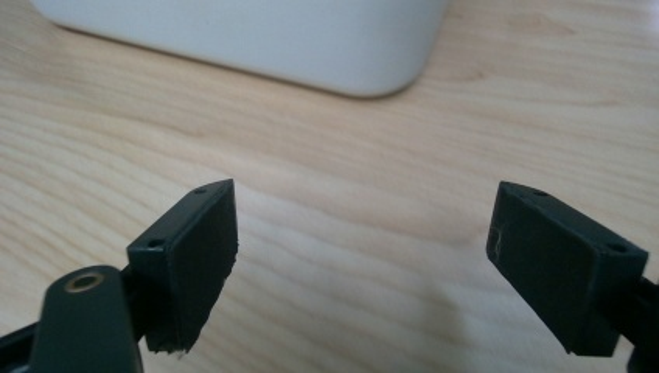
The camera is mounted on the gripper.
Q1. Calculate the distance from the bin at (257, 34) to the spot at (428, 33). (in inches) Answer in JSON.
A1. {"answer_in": 3}

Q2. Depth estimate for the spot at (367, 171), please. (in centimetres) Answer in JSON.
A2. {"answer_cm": 15}

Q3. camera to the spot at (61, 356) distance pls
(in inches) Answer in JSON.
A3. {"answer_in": 2}

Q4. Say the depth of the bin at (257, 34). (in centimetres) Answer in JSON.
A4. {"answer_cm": 16}

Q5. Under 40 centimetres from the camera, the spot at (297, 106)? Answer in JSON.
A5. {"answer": true}

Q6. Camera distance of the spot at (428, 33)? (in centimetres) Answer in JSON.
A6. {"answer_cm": 16}

